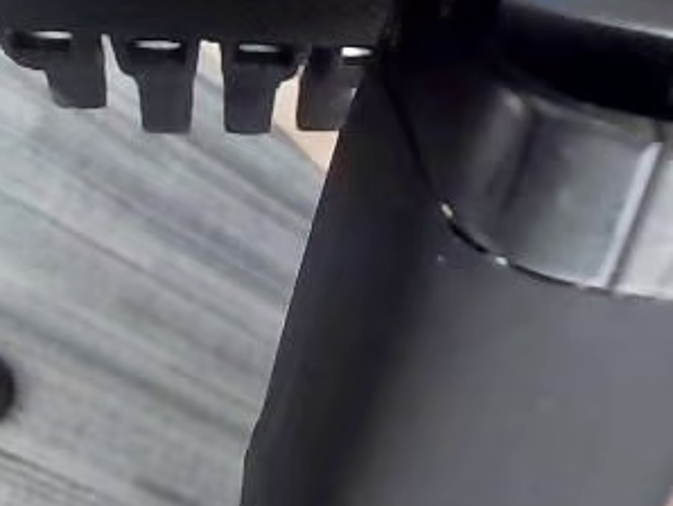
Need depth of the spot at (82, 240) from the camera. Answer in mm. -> 581 mm
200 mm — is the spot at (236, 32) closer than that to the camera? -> yes
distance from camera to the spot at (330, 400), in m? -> 0.055 m
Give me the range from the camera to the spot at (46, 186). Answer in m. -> 0.570 m
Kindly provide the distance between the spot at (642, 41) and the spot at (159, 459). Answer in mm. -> 612 mm
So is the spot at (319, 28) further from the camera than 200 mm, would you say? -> no
